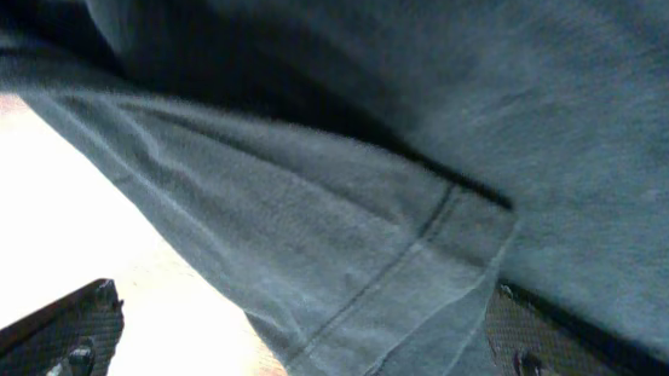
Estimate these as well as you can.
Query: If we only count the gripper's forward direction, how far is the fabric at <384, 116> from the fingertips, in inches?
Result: ~2.5 inches
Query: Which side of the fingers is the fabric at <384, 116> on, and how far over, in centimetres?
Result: right 2.9 centimetres
